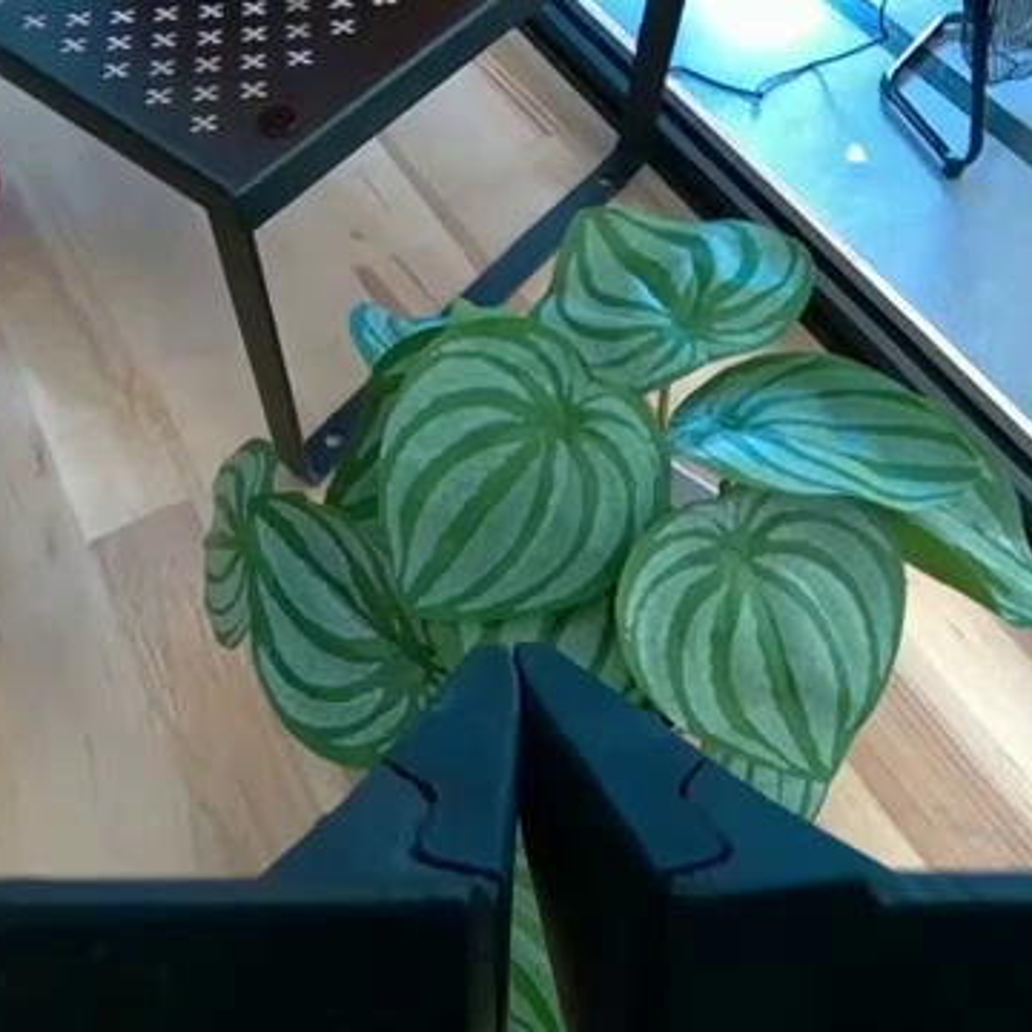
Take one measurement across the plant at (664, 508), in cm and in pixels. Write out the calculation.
Physical span ≈ 14.5 cm
Edge pixels: (314, 747), (869, 370)
Span in the image = √((869 − 314)² + (747 − 370)²) = 671 px
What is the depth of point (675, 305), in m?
0.18
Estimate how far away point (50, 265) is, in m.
0.38
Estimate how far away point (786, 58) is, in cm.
177.8
